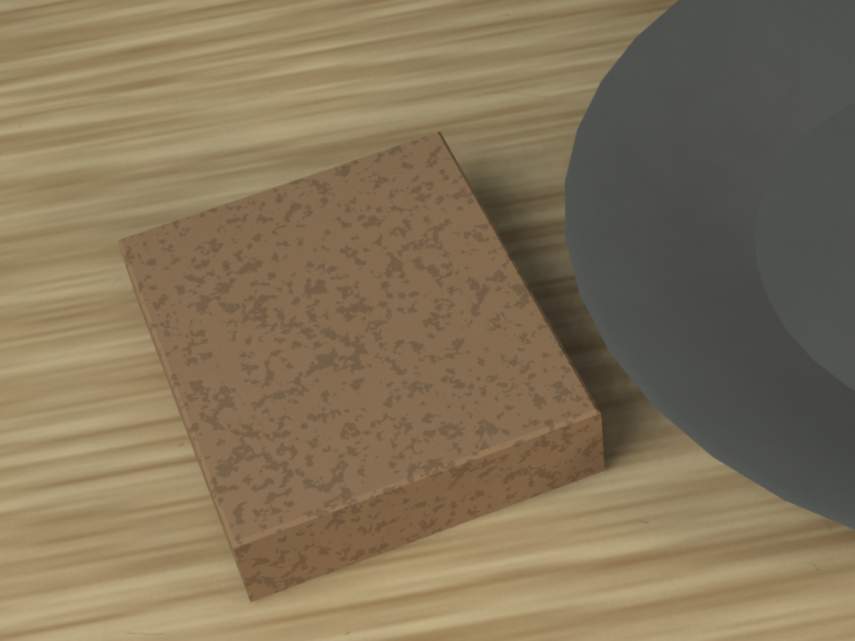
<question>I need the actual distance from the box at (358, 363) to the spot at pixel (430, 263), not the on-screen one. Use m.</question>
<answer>approximately 0.030 m</answer>
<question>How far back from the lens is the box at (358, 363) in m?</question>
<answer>approximately 0.392 m</answer>
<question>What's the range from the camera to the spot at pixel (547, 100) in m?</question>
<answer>approximately 0.467 m</answer>
